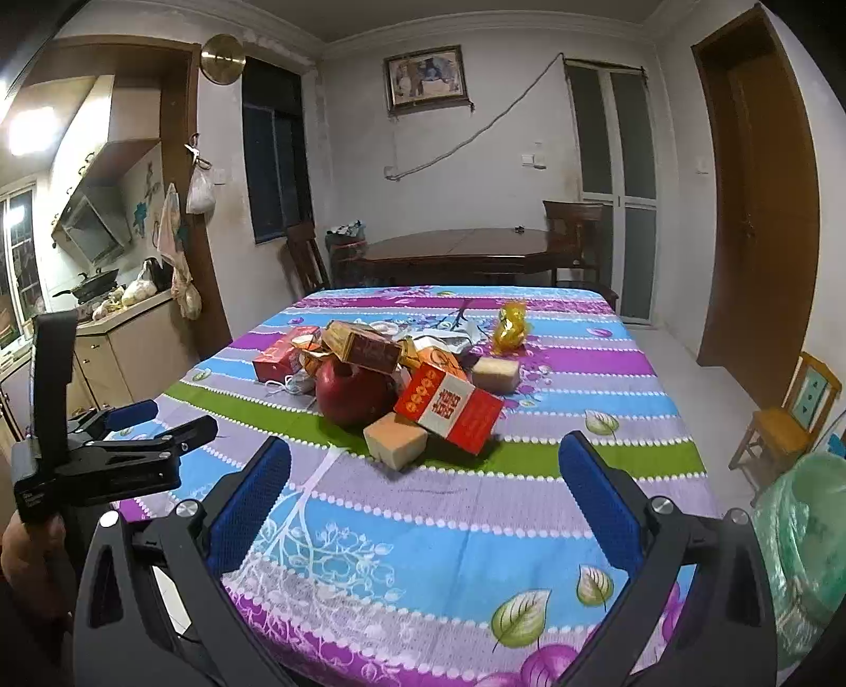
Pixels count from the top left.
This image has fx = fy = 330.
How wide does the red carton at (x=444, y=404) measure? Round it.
6 cm

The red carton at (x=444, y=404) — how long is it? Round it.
9 cm

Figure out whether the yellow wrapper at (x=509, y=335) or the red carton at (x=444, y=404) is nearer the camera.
the red carton

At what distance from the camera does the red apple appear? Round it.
33 cm

